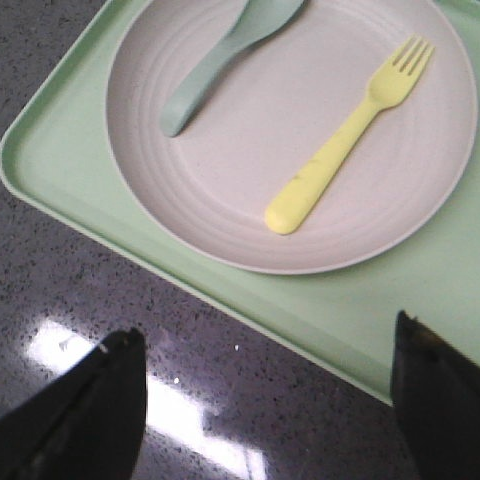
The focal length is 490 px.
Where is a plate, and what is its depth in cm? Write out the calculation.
Position in the image: (211, 210)
Edges: (110, 137), (473, 137)
Size in pixels = 473 - 110 = 363 px
Actual size ≈ 21.4 cm
Distance = focal length * actual size / size in pixels = 490 * 21.4 / 363 = 28.9 cm
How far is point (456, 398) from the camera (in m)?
0.083
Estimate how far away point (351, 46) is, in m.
0.338
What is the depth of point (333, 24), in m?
0.344
